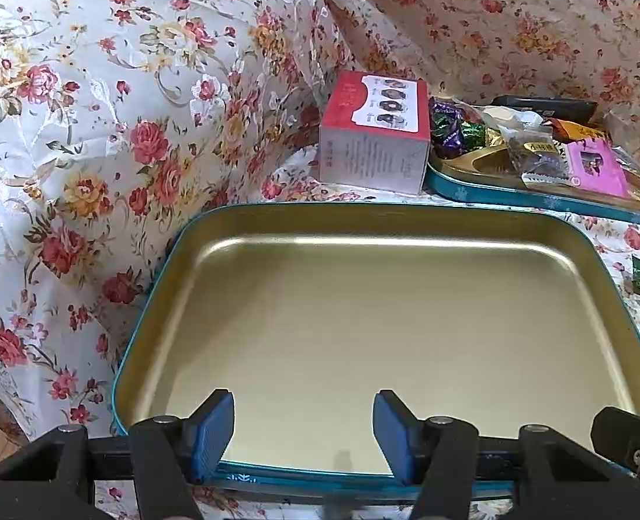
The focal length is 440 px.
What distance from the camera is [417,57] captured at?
0.476 metres

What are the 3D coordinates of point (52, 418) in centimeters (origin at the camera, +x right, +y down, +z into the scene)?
(-14.6, 8.4, 19.4)

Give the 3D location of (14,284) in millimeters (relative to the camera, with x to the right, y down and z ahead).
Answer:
(-146, 9, 172)

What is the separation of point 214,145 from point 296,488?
226mm

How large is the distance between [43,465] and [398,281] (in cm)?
26.6

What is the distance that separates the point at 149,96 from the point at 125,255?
9.6 cm

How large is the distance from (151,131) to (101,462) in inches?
7.85

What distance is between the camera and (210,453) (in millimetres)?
103

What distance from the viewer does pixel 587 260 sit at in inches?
11.36

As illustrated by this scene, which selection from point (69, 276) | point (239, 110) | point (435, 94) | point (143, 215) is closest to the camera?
point (69, 276)

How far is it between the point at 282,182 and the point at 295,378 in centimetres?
23.5

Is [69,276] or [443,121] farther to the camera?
[443,121]

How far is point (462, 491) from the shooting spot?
0.065m

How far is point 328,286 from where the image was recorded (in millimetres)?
307

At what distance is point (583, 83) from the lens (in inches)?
17.41

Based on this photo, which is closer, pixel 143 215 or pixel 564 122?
pixel 143 215

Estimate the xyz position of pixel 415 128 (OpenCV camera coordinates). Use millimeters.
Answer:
(86, -119, 372)

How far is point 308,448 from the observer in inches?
8.50

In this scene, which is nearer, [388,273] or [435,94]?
[388,273]

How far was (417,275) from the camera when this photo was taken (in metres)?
0.312

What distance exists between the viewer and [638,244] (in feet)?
1.110

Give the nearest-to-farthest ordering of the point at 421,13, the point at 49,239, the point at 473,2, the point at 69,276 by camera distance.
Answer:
the point at 49,239 < the point at 69,276 < the point at 473,2 < the point at 421,13

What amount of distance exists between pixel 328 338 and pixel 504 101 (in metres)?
0.366
